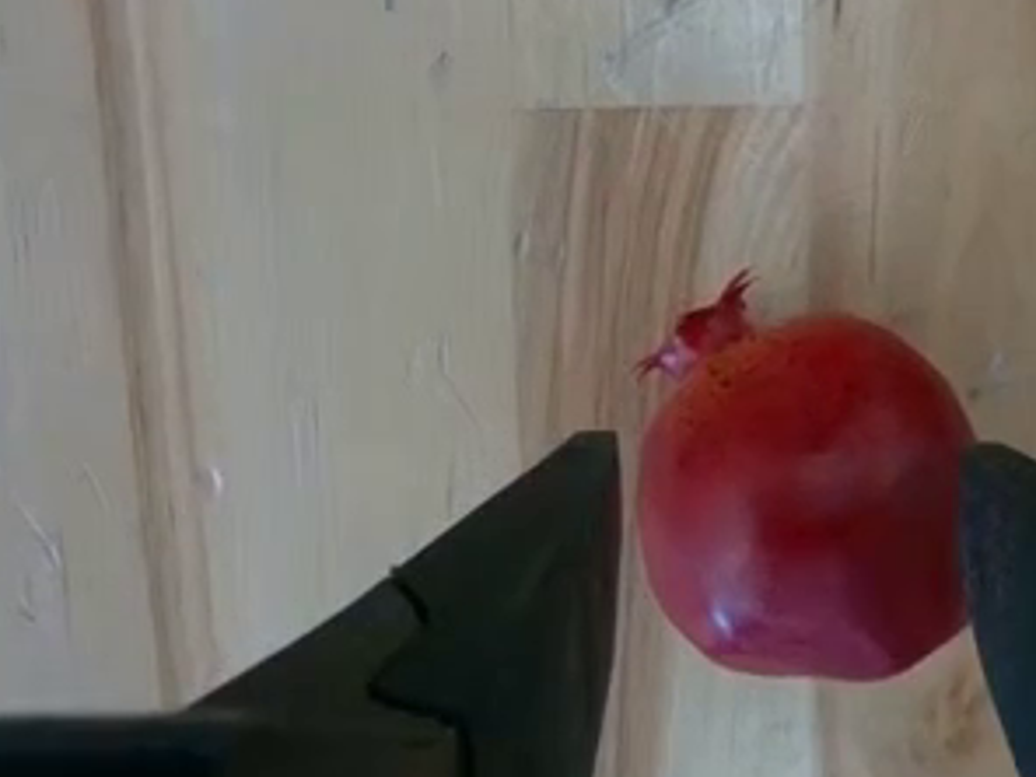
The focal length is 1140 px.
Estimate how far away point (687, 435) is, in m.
0.138
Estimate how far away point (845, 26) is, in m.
0.163
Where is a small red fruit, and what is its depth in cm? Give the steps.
Pixel: (799, 495)
Opposite edges: (796, 675), (810, 315)
Size in the image = √((810 - 796)² + (675 - 315)²) = 360 px
Actual size ≈ 4.4 cm
Distance from the camera = focal length · actual size / size in the image = 1140 · 4.4 / 360 = 13.9 cm
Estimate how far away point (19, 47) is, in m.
0.156
